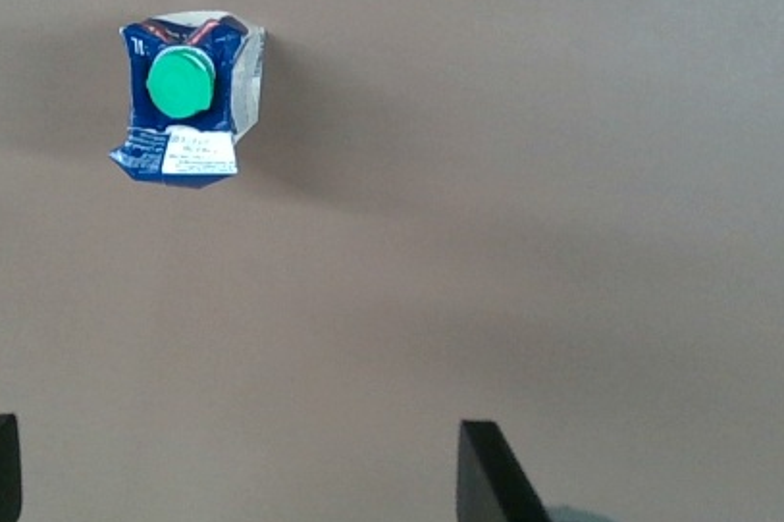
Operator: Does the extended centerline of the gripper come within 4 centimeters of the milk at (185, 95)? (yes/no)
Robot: No.
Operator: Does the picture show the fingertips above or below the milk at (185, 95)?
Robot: Below.
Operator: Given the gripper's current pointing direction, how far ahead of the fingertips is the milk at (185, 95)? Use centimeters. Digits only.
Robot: 19.9
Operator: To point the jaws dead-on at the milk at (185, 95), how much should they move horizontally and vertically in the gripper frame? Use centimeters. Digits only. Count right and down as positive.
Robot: [-3.9, -7.1]
